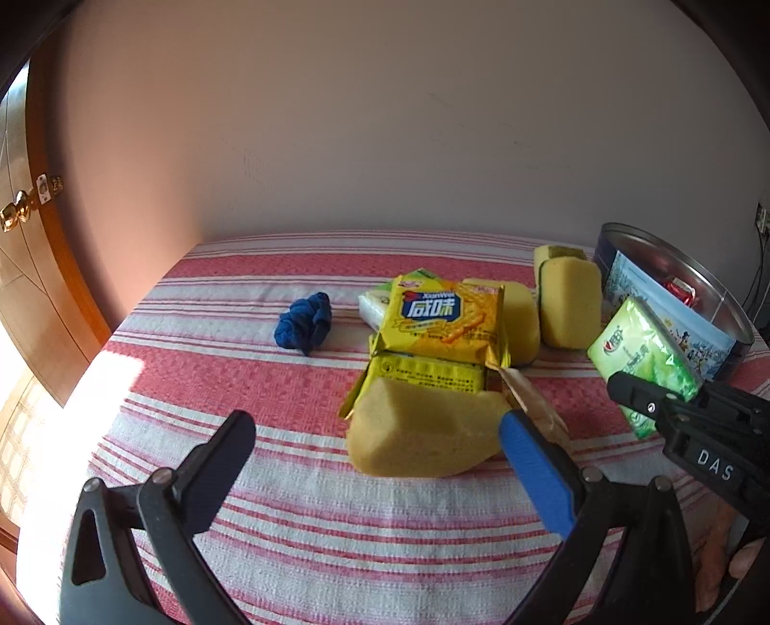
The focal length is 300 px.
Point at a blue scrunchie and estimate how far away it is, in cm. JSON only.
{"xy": [303, 324], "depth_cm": 19.8}
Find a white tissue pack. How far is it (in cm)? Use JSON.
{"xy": [376, 302], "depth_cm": 21.0}
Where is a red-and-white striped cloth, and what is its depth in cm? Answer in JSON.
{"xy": [240, 385], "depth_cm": 18.6}
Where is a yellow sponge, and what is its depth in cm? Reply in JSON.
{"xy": [423, 432], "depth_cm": 10.2}
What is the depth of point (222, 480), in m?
0.07
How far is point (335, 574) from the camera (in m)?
0.10
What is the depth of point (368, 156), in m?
0.33
